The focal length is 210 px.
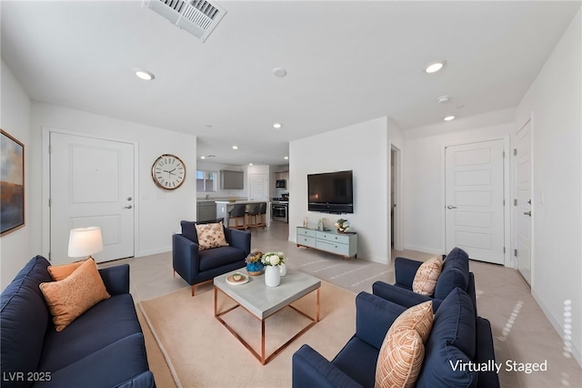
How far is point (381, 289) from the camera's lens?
5.07 ft

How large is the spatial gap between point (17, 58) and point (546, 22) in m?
4.58

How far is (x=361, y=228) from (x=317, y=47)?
3.00m

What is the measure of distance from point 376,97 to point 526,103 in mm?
1875

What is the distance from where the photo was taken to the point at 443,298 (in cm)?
132

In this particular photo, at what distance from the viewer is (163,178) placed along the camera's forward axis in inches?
163

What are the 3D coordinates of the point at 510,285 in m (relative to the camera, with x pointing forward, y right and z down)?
(2.74, 2.88, 1.20)

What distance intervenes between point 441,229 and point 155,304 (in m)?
4.72

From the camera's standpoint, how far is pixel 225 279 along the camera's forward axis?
2059 millimetres

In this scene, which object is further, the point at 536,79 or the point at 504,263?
the point at 504,263

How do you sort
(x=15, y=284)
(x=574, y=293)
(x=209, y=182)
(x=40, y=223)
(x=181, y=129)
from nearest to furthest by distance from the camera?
(x=15, y=284), (x=574, y=293), (x=40, y=223), (x=181, y=129), (x=209, y=182)

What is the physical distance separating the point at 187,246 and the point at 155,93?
1999 mm

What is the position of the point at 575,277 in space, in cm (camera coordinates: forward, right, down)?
(161, 220, 64)

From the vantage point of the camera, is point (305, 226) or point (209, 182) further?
point (209, 182)

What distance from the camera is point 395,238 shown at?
439 centimetres

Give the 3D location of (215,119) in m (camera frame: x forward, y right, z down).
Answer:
(3.61, -1.30, -1.28)

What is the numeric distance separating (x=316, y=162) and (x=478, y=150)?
9.45 feet

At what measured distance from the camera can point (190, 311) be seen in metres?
2.15

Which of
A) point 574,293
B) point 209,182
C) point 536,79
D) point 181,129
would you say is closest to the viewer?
point 574,293

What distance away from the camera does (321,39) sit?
1729mm

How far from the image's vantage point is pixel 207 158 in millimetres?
7555

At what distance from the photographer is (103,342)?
118 centimetres
